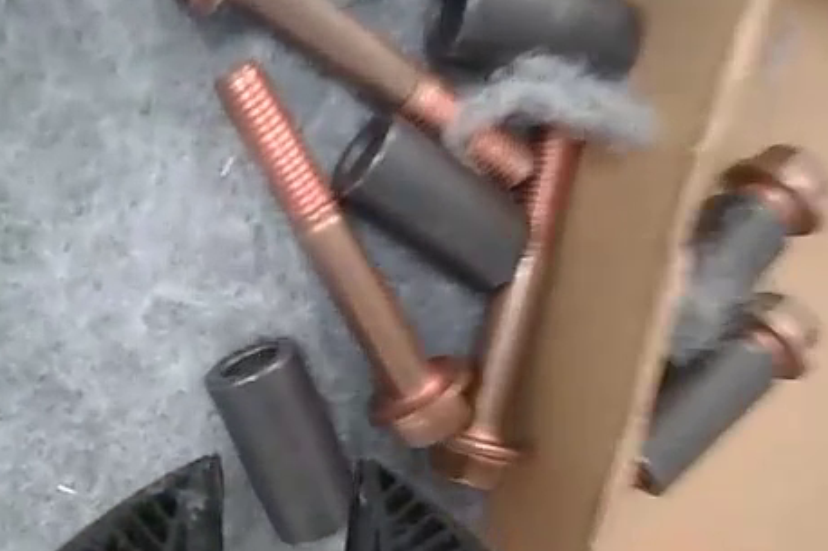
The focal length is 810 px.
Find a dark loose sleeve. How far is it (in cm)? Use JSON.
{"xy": [277, 441], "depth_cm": 14.6}
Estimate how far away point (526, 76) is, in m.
0.145
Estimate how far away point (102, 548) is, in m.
0.106
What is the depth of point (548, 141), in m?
0.158
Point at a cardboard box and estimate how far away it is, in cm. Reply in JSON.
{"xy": [633, 262], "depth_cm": 13.9}
